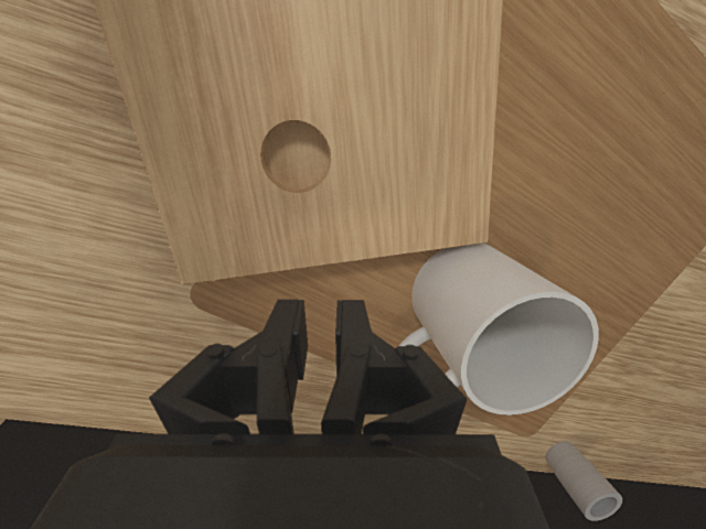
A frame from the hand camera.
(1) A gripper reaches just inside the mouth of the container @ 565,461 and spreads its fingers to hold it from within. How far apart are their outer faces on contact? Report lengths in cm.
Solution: approx. 2.6 centimetres
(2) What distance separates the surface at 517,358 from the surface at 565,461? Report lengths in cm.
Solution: approx. 18.4 centimetres
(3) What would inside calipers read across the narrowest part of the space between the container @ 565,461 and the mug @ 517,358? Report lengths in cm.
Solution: approx. 17.7 centimetres
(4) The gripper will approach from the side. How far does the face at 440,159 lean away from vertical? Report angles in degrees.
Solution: approx. 90°
